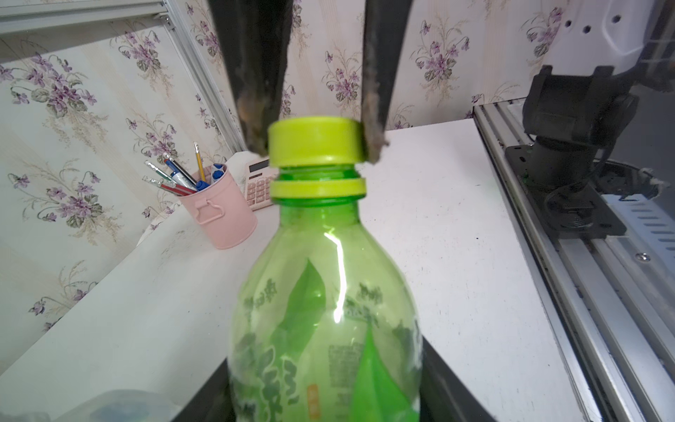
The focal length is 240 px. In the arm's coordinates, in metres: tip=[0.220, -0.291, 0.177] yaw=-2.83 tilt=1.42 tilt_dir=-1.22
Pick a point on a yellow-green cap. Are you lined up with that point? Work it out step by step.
Yellow-green cap: at (314, 142)
Going straight down, the gripper lands at: (333, 342)
Offset right in the image ≈ 0.014 m (measured in the arm's xy plane; from this camera angle, the point appears left of the landing spot)
Offset up in the image ≈ 0.017 m
Image right, in the arm's axes = (cos(yaw), sin(yaw)) = (cos(-2.83), sin(-2.83)) = (-0.952, -0.307)
Image up, in the arm's axes = (-sin(yaw), cos(yaw)) = (0.307, -0.952)
Move = offset right * image right + offset up * image up = 0.014 * (-0.952, -0.307) + 0.017 * (0.307, -0.952) = (-0.008, -0.020) m
Goal = tip + move = (0.220, -0.291) + (-0.008, -0.020) = (0.212, -0.311) m
Distance to move = sqrt((-0.008)^2 + (-0.020)^2) = 0.022 m
Lined up (within 0.02 m)? 0.022 >= 0.02, so no
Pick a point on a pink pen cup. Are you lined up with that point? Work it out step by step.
Pink pen cup: at (219, 208)
Going straight down, the gripper lands at: (333, 342)
Offset right in the image ≈ -0.212 m
Offset up in the image ≈ 0.265 m
Image right, in the arm's axes = (cos(yaw), sin(yaw)) = (cos(-2.83), sin(-2.83)) = (-0.952, -0.307)
Image up, in the arm's axes = (-sin(yaw), cos(yaw)) = (0.307, -0.952)
Move = offset right * image right + offset up * image up = -0.212 * (-0.952, -0.307) + 0.265 * (0.307, -0.952) = (0.283, -0.187) m
Goal = tip + move = (0.220, -0.291) + (0.283, -0.187) = (0.503, -0.478) m
Distance to move = sqrt(0.283^2 + (-0.187)^2) = 0.339 m
Lined up (within 0.02 m)? 0.339 >= 0.02, so no
